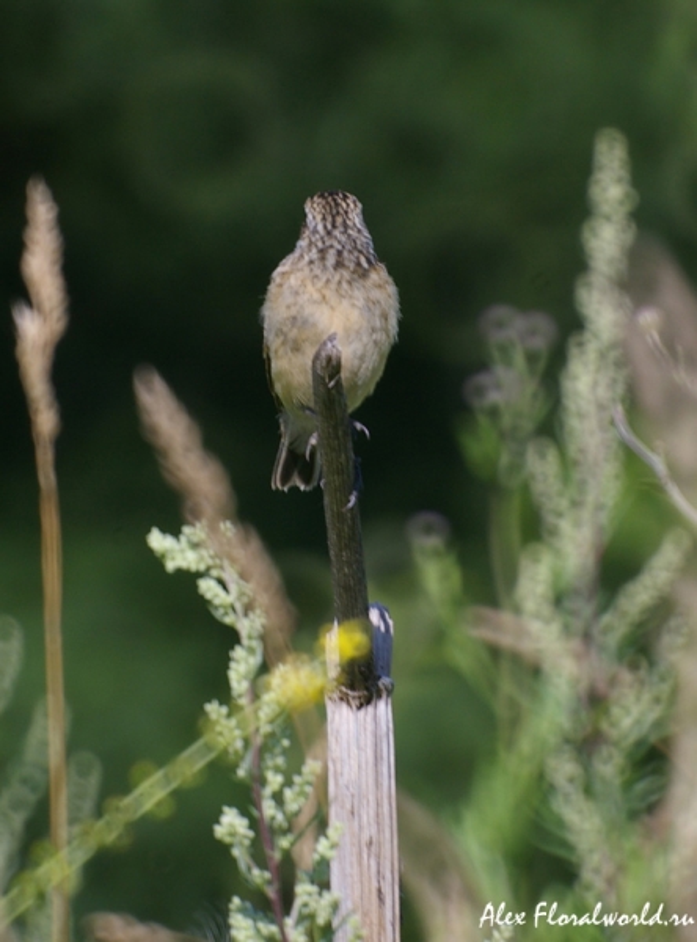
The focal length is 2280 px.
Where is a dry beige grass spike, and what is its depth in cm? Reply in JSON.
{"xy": [41, 308], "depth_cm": 78.8}
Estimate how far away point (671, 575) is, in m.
0.873
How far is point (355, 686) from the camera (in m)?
0.653
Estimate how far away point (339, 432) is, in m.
0.678
